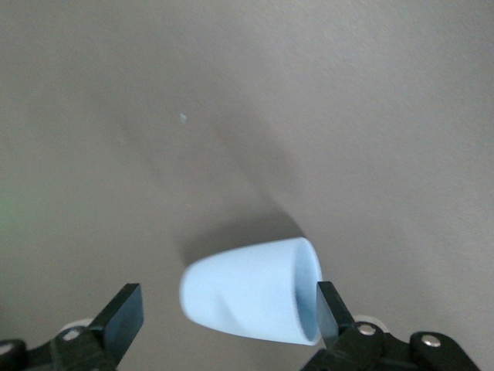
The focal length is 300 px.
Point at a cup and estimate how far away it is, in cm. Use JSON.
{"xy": [251, 291], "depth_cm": 21.8}
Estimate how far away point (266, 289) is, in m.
0.212
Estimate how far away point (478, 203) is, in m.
0.219
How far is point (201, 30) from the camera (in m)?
0.265
